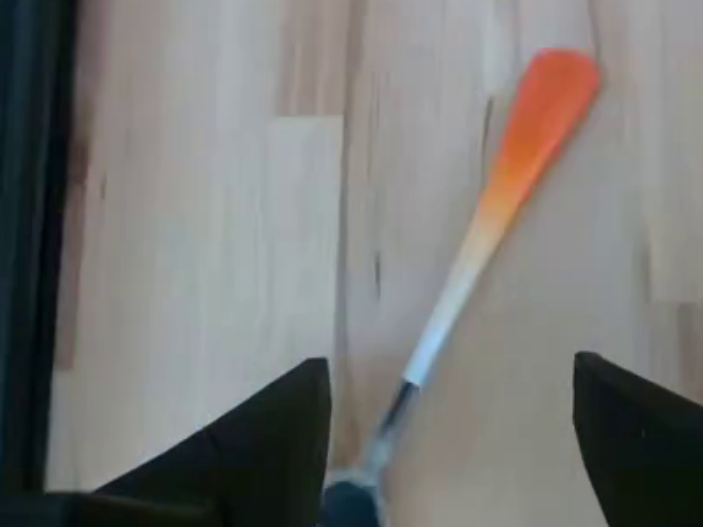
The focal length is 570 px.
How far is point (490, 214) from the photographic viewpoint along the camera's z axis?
0.168 metres

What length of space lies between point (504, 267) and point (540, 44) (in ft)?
0.227

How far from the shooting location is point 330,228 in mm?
179

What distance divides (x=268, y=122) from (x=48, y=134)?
74 millimetres

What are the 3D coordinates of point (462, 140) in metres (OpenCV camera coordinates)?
(0.034, -0.038, 0.174)

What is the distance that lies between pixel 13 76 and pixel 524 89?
6.40 inches

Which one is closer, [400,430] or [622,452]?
[622,452]

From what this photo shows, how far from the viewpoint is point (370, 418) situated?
0.170 metres

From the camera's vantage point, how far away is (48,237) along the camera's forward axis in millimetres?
196

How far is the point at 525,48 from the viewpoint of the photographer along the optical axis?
6.81 inches

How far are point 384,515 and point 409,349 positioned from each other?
0.049 m

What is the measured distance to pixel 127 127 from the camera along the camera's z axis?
19.8cm

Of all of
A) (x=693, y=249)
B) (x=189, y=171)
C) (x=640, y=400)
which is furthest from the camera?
(x=189, y=171)

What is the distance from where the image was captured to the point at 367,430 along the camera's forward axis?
0.170 metres

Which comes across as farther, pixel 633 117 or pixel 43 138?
pixel 43 138

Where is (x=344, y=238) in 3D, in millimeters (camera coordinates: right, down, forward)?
(-2, -8, 178)

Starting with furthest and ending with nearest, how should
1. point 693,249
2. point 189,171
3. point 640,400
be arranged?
point 189,171, point 693,249, point 640,400

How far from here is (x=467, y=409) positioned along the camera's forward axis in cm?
16.5

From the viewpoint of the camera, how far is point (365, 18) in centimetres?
18.5

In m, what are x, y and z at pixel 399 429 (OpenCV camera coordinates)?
(0.014, 0.049, 0.168)

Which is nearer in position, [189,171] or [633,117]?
[633,117]

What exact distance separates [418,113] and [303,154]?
1.50 inches

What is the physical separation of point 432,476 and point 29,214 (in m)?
0.153
